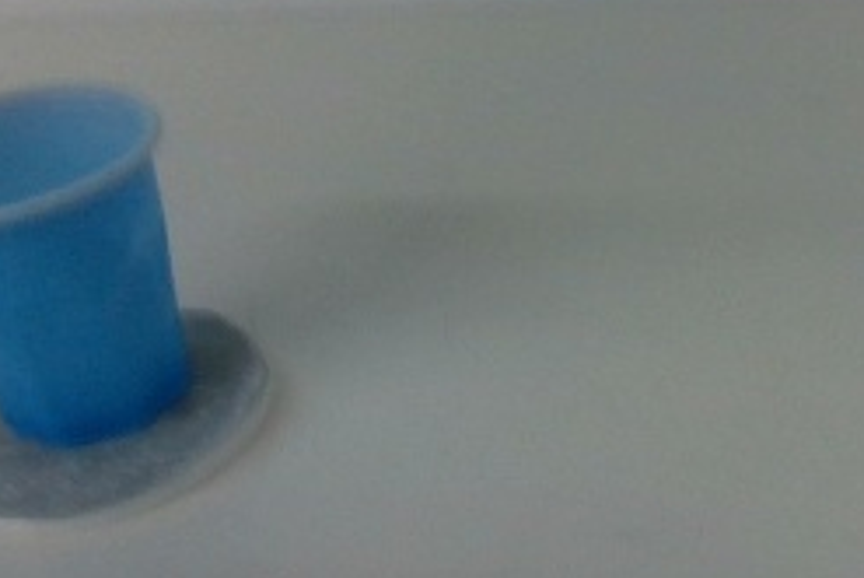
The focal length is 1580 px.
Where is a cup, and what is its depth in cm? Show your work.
Position in the image: (12, 190)
Opposite edges: (5, 97), (48, 441)
Apparent size = sqrt((48 - 5)^2 + (441 - 97)^2) = 347 px
Real size ≈ 8.9 cm
Distance = focal length * real size / apparent size = 1580 * 8.9 / 347 = 40.5 cm
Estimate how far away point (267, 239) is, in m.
0.501
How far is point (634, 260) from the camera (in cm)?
46.5
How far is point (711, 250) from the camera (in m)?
0.465
